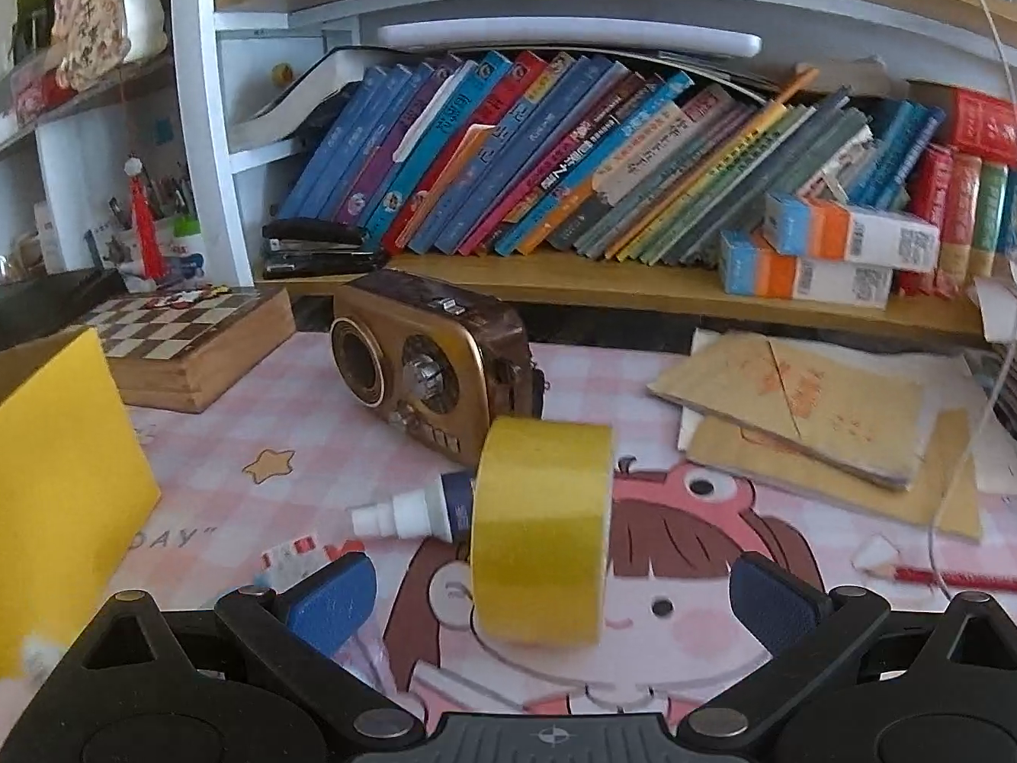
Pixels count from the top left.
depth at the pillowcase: pillowcase not found
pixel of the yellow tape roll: (541,537)
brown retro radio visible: true
